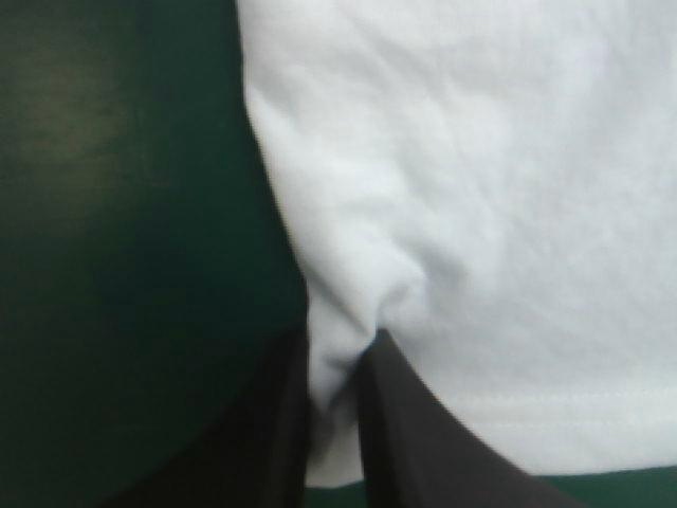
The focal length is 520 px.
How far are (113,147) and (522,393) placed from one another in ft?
0.331

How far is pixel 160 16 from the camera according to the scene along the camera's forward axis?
8.7 centimetres

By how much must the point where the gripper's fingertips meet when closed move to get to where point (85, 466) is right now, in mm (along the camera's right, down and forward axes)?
(-59, 24, 2)

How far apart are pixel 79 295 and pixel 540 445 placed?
10.8 cm

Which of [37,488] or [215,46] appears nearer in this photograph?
[215,46]

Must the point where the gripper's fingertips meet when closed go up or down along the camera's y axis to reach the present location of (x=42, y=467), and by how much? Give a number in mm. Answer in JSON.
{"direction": "down", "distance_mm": 24}

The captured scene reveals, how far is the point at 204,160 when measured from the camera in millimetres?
96

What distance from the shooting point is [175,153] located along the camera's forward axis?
95mm

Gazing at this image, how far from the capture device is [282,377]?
0.302 feet

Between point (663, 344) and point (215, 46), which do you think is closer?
point (215, 46)

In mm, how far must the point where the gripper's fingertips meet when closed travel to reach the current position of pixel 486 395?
34

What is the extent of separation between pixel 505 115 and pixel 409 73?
20 millimetres

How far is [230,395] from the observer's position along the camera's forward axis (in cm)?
11.6

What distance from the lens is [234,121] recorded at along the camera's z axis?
93 millimetres

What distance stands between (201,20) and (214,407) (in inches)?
3.18

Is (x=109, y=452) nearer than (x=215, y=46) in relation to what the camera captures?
No

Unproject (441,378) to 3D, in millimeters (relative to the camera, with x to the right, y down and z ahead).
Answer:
(24, 34, 117)

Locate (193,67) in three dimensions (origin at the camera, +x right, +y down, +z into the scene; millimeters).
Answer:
(-24, -28, 90)

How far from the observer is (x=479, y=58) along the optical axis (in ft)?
0.310

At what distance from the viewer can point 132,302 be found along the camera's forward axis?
4.20 inches

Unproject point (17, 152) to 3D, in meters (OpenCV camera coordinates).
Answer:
(-0.056, -0.013, 0.093)

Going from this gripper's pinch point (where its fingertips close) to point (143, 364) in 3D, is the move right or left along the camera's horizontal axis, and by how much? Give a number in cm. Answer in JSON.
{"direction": "left", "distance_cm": 4.2}

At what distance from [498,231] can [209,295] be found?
6.0cm

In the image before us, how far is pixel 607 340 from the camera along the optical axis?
0.116 meters

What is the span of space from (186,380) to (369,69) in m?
0.075
